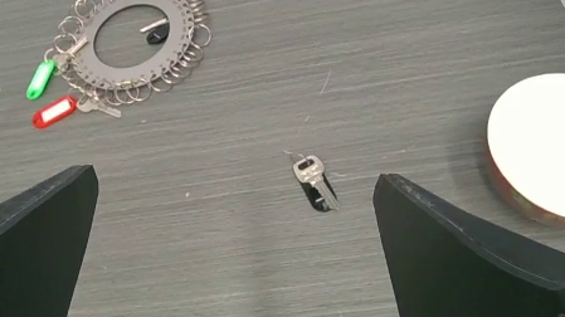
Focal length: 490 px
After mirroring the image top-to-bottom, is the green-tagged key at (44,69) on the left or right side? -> Left
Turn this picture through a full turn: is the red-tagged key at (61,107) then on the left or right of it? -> Left
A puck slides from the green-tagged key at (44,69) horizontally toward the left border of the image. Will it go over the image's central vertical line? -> No
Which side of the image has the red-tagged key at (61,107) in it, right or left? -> Left
